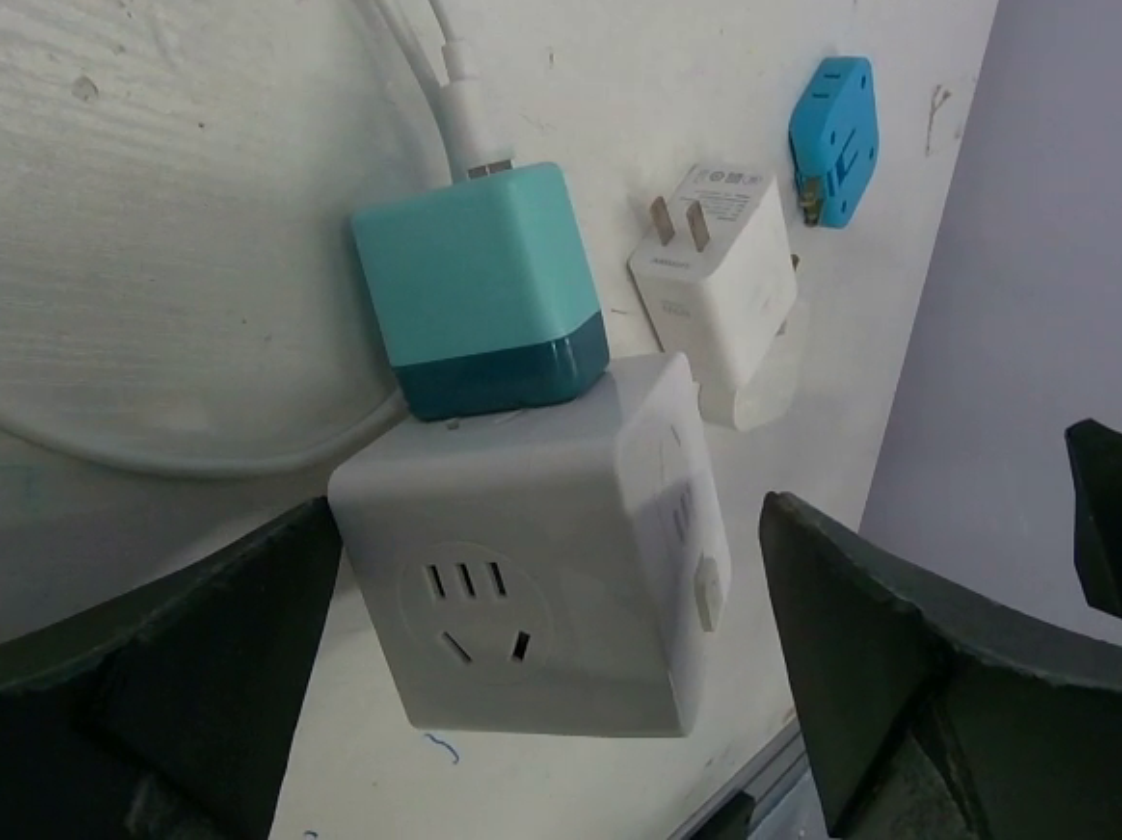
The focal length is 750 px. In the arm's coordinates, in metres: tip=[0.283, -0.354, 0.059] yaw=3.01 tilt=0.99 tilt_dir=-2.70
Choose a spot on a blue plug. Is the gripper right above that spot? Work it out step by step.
Blue plug: at (835, 135)
Where the gripper would land: (551, 507)
Gap right in the image ≈ 0.227 m
Gap up in the image ≈ 0.062 m
Image right, in the arm's axes = (cos(yaw), sin(yaw)) = (cos(3.01), sin(3.01)) = (-0.991, 0.131)
Image up, in the arm's axes = (-sin(yaw), cos(yaw)) = (-0.131, -0.991)
Move = gap right * image right + gap up * image up = 0.227 * (-0.991, 0.131) + 0.062 * (-0.131, -0.991) = (-0.233, -0.032) m
Target = tip + move = (0.283, -0.354) + (-0.233, -0.032) = (0.050, -0.386) m
Length of the move = sqrt((-0.233)^2 + (-0.032)^2) = 0.235 m
Lined up (within 0.02 m)? 0.235 >= 0.02, so no
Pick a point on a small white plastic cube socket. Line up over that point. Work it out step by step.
Small white plastic cube socket: at (538, 555)
Where the gripper would land: (551, 507)
Gap right in the image ≈ -0.018 m
Gap up in the image ≈ 0.004 m
Image right, in the arm's axes = (cos(yaw), sin(yaw)) = (cos(3.01), sin(3.01)) = (-0.991, 0.131)
Image up, in the arm's axes = (-sin(yaw), cos(yaw)) = (-0.131, -0.991)
Move = gap right * image right + gap up * image up = -0.018 * (-0.991, 0.131) + 0.004 * (-0.131, -0.991) = (0.017, -0.006) m
Target = tip + move = (0.283, -0.354) + (0.017, -0.006) = (0.300, -0.360) m
Length of the move = sqrt(0.017^2 + (-0.006)^2) = 0.018 m
Already lined up (within 0.02 m)? 0.018 < 0.02, so yes
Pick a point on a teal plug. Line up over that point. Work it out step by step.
Teal plug: at (479, 280)
Where the gripper would land: (551, 507)
Gap right in the image ≈ -0.002 m
Gap up in the image ≈ 0.044 m
Image right, in the arm's axes = (cos(yaw), sin(yaw)) = (cos(3.01), sin(3.01)) = (-0.991, 0.131)
Image up, in the arm's axes = (-sin(yaw), cos(yaw)) = (-0.131, -0.991)
Move = gap right * image right + gap up * image up = -0.002 * (-0.991, 0.131) + 0.044 * (-0.131, -0.991) = (-0.004, -0.044) m
Target = tip + move = (0.283, -0.354) + (-0.004, -0.044) = (0.279, -0.398) m
Length of the move = sqrt((-0.004)^2 + (-0.044)^2) = 0.044 m
Already lined up (within 0.02 m)? 0.044 >= 0.02, so no
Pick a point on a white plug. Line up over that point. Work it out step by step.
White plug: at (720, 289)
Where the gripper would land: (551, 507)
Gap right in the image ≈ 0.104 m
Gap up in the image ≈ 0.021 m
Image right, in the arm's axes = (cos(yaw), sin(yaw)) = (cos(3.01), sin(3.01)) = (-0.991, 0.131)
Image up, in the arm's axes = (-sin(yaw), cos(yaw)) = (-0.131, -0.991)
Move = gap right * image right + gap up * image up = 0.104 * (-0.991, 0.131) + 0.021 * (-0.131, -0.991) = (-0.106, -0.007) m
Target = tip + move = (0.283, -0.354) + (-0.106, -0.007) = (0.177, -0.361) m
Length of the move = sqrt((-0.106)^2 + (-0.007)^2) = 0.106 m
Already lined up (within 0.02 m)? 0.106 >= 0.02, so no
